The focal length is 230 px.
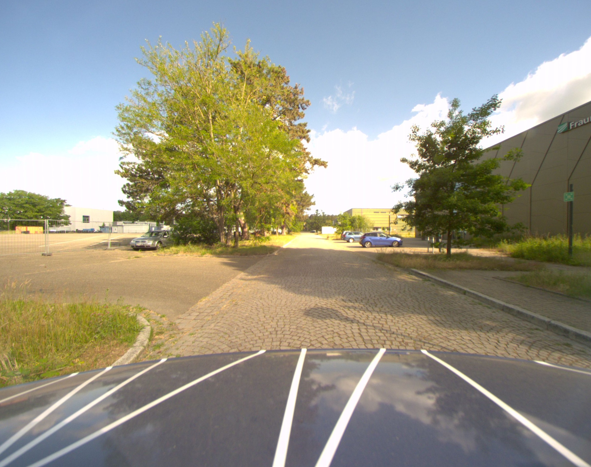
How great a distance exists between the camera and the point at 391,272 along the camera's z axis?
30.3ft

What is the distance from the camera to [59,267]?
34.4 feet

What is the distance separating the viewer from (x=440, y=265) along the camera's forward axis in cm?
895

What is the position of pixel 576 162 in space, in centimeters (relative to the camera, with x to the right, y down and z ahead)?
(1975, -497, 1549)

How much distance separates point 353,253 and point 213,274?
11.4 meters

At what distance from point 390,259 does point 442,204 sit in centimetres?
367

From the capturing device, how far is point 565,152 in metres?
16.2

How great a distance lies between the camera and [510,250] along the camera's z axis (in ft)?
45.3

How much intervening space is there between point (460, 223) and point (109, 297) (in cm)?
1335

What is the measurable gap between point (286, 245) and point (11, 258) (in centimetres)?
1795

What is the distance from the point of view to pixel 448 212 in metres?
9.33

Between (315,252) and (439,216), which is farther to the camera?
(315,252)

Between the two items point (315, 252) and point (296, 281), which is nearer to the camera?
point (296, 281)

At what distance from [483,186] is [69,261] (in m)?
19.9

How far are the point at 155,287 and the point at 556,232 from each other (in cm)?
2587

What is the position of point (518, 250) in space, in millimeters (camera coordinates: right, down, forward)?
(13131, 983, 13146)

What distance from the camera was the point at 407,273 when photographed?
8.96m

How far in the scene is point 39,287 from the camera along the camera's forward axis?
6972 millimetres

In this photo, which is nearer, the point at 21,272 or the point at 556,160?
the point at 21,272

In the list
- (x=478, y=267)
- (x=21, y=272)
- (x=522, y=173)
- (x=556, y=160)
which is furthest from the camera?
(x=522, y=173)

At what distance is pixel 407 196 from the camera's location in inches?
452

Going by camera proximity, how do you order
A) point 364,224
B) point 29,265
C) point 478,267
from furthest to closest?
point 364,224
point 29,265
point 478,267

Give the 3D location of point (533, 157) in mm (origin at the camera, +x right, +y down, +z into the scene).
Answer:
(19890, -6338, 18558)
